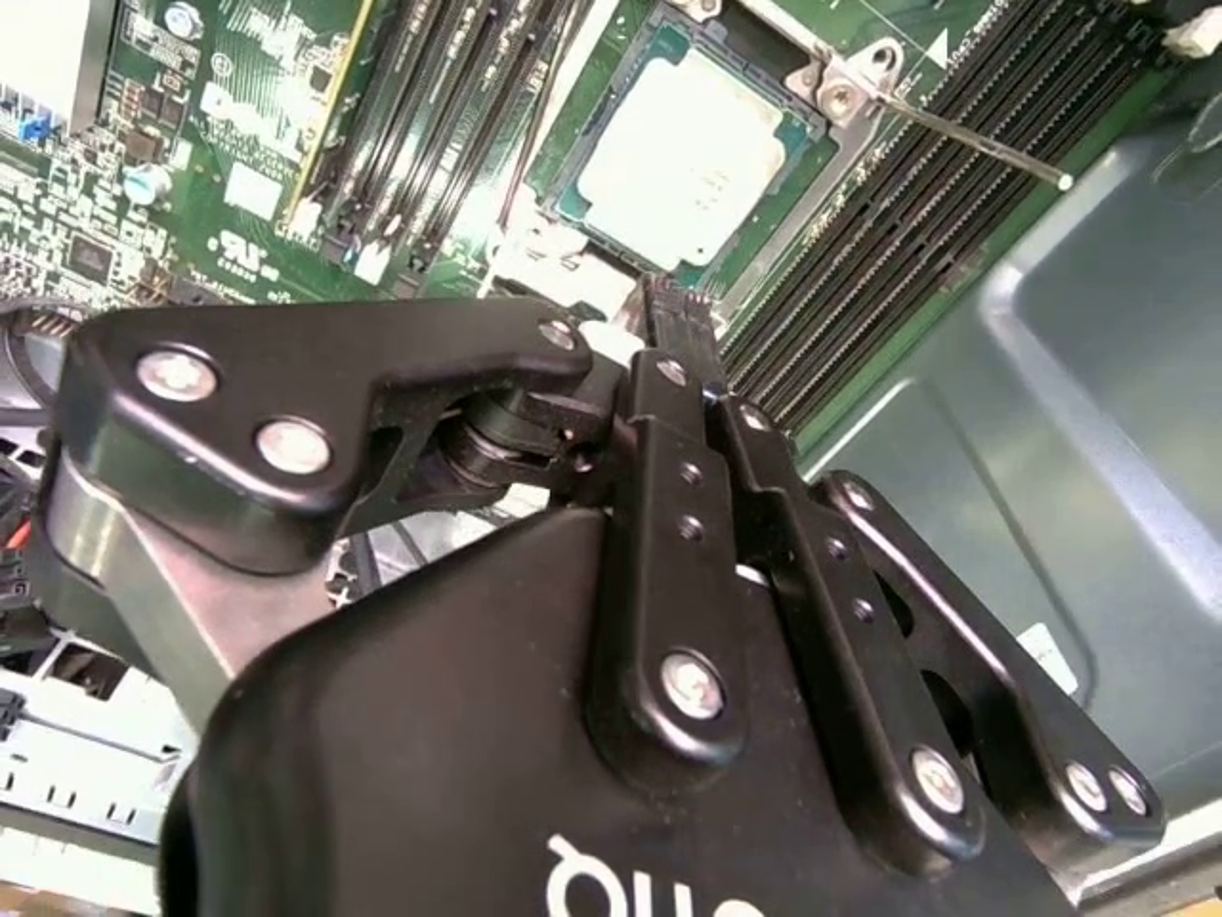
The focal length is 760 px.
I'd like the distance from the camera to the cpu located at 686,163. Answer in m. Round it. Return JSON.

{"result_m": 0.19}

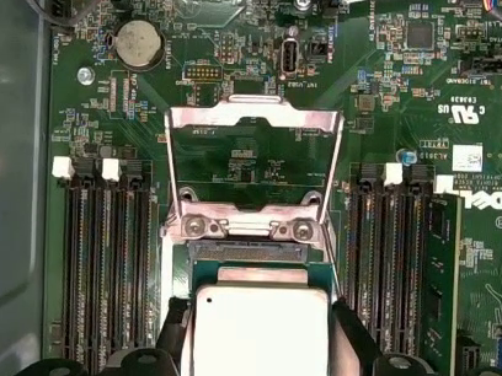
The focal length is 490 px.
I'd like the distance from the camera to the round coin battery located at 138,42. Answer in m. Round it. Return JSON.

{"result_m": 0.21}

